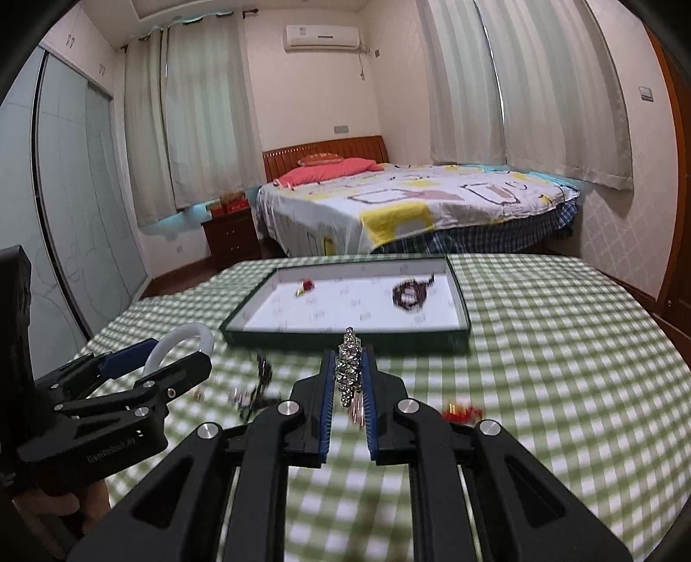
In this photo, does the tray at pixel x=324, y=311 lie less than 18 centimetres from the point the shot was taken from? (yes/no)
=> No.
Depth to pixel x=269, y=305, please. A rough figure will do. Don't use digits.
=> Forty-six centimetres.
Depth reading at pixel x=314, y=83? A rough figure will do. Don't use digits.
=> Two hundred twenty-one centimetres.
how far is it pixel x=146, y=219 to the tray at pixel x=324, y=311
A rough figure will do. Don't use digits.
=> Two hundred fifty-six centimetres.
